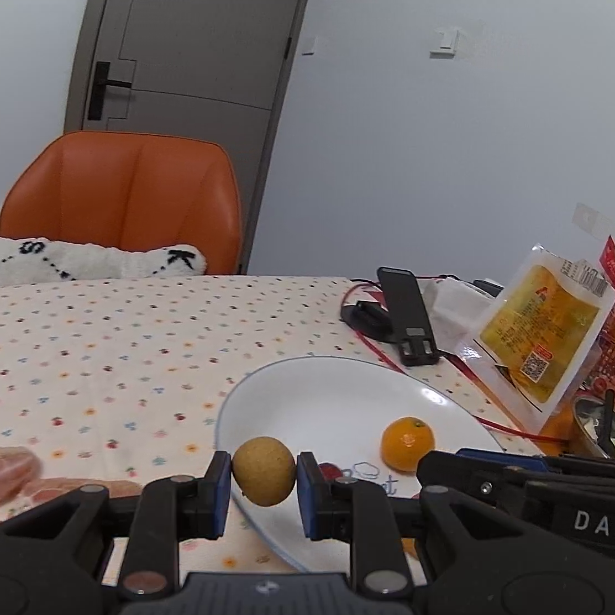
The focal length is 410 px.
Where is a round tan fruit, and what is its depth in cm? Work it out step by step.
Position in the image: (263, 478)
Endpoints: (249, 440), (282, 501)
Apparent span = √((282 − 249)² + (501 − 440)²) = 69 px
Physical span ≈ 2.7 cm
Distance from the camera = focal length × physical span ÷ apparent span = 410 × 2.7 ÷ 69 = 16.0 cm
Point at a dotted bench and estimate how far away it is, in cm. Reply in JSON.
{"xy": [49, 348], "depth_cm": 31.7}
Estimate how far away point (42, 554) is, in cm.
6.1
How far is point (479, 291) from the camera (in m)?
0.46
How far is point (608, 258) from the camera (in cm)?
50.8
